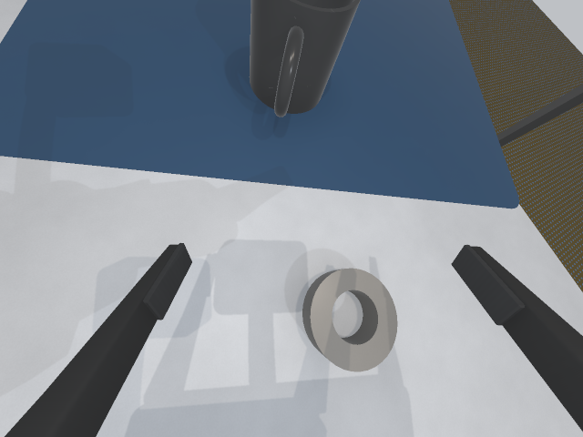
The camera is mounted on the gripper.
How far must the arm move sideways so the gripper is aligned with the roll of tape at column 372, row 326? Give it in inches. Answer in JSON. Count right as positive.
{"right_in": 1.6}
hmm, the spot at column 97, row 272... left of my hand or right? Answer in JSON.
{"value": "left"}
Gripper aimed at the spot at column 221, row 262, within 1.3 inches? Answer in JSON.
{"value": false}
